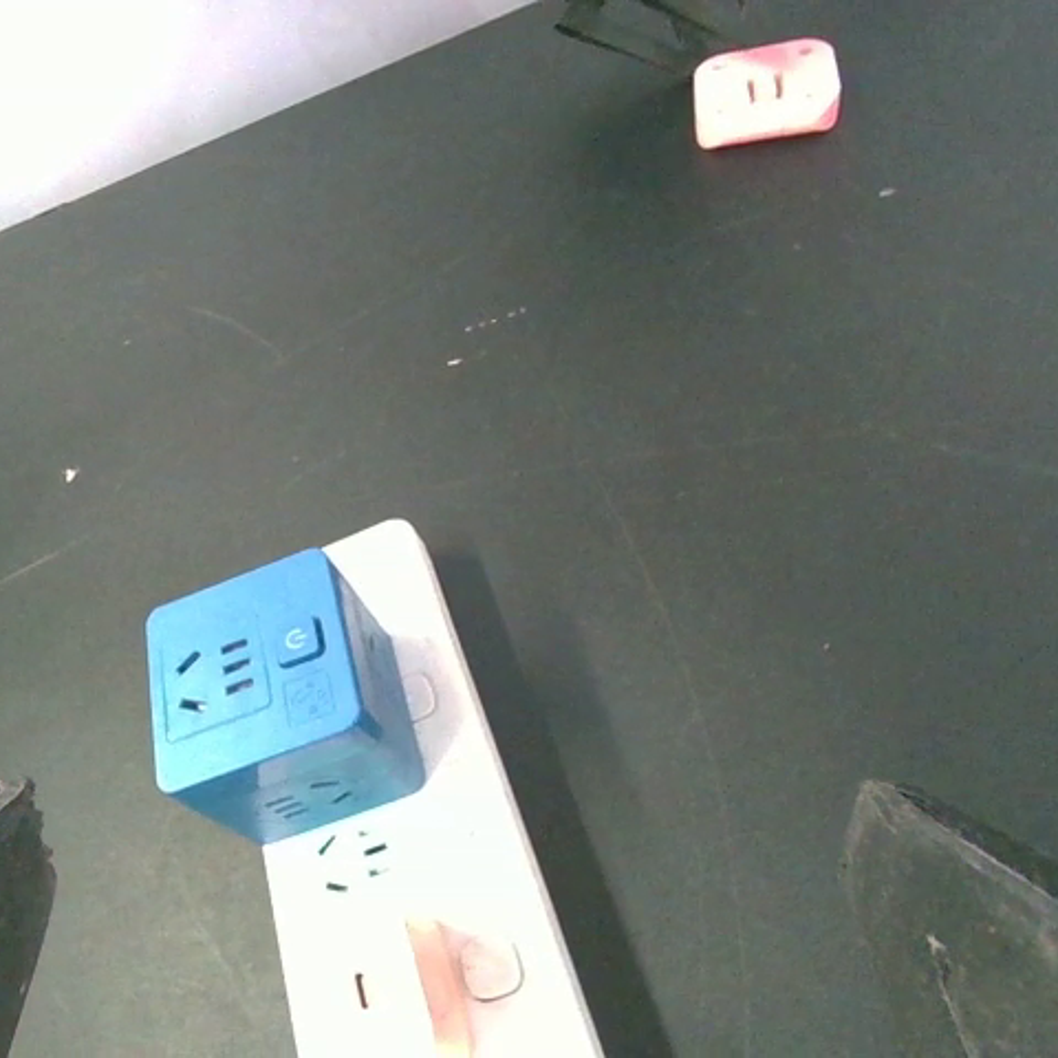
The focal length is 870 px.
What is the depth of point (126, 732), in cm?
34.2
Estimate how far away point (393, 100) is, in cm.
53.2
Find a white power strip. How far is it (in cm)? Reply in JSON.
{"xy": [419, 935], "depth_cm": 21.5}
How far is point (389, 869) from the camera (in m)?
0.255
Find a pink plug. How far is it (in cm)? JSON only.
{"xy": [776, 89], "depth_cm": 41.0}
